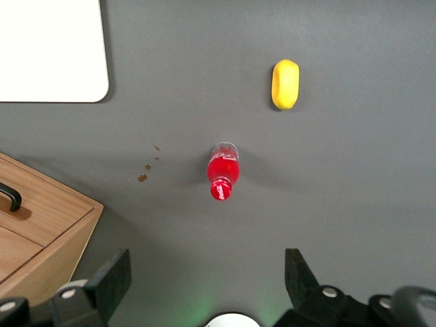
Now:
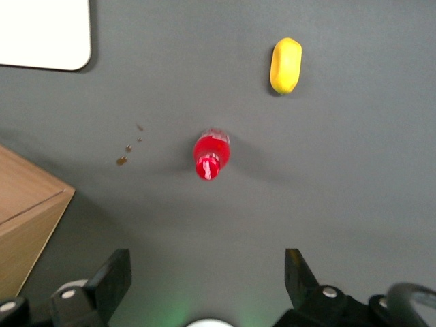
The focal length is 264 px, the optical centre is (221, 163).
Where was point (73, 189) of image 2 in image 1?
[101, 206]
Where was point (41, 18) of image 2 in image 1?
[64, 58]
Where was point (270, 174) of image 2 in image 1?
[277, 181]
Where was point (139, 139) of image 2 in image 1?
[157, 158]
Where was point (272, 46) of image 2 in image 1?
[272, 66]
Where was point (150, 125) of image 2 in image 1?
[166, 144]
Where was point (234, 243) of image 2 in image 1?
[248, 245]
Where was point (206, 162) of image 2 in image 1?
[219, 185]
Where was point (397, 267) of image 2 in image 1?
[403, 258]
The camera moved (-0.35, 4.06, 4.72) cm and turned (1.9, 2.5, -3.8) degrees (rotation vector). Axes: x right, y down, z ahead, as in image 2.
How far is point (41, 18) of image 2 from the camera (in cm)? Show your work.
In image 1: (64, 58)
Lens distortion: small
Corrected for the turn = (64, 58) rotated by (-1.9, -2.5, 3.8) degrees = (57, 55)
Parallax in y = 55 - 18 = 37 px
Pixels from centre = 55 - 163 = -108 px
Depth = (focal length * move down - pixels from centre * move ahead) / parallax = (264 * 4.06 - (-108) * 4.72) / 37 = (1071.84 - (-509.76)) / 37 = 1581.6 / 37 = 42.7 cm
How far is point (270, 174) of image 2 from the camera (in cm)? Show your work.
In image 1: (277, 181)
Lens distortion: small
Corrected for the turn = (277, 181) rotated by (-1.9, -2.5, 3.8) degrees = (264, 193)
Parallax in y = 193 - 174 = 19 px
Pixels from centre = 193 - 163 = 30 px
Depth = (focal length * move down - pixels from centre * move ahead) / parallax = (264 * 4.06 - 30 * 4.72) / 19 = (1071.84 - 141.6) / 19 = 930.24 / 19 = 49.0 cm
